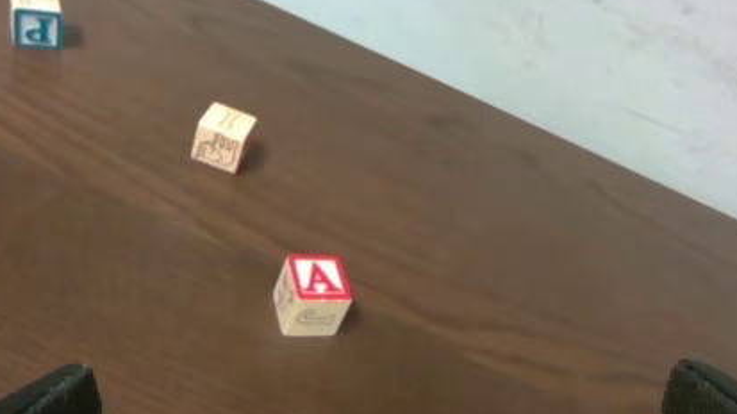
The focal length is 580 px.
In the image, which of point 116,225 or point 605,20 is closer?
point 116,225

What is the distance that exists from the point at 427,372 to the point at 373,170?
0.17 meters

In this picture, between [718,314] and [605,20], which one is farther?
[605,20]

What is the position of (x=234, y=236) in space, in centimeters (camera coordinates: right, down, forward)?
(-7.8, 1.7, 33.8)

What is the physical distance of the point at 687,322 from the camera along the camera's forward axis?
438 mm

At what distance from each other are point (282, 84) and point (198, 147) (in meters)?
0.14

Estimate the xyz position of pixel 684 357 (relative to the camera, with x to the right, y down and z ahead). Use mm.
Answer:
(222, 106, 404)

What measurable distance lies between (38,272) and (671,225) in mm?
525

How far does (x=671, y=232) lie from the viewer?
21.20 inches

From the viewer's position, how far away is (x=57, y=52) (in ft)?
1.34

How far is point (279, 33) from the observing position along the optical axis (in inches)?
21.99

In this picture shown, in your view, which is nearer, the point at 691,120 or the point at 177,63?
the point at 177,63

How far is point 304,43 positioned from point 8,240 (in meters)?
0.35

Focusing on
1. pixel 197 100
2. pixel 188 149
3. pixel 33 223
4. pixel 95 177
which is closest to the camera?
pixel 33 223

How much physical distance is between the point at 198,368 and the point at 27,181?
0.15 meters

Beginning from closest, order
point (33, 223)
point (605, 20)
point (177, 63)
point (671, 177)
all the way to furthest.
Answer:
point (33, 223)
point (177, 63)
point (605, 20)
point (671, 177)

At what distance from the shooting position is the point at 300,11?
0.61 meters

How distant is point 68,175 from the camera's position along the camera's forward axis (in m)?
0.33

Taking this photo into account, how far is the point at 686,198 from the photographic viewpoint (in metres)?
0.61

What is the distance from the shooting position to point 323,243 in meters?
0.36

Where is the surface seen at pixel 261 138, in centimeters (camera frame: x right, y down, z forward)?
(-7.7, -5.0, 41.9)

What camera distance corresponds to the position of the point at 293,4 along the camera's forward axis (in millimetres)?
609

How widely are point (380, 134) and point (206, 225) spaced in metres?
0.19
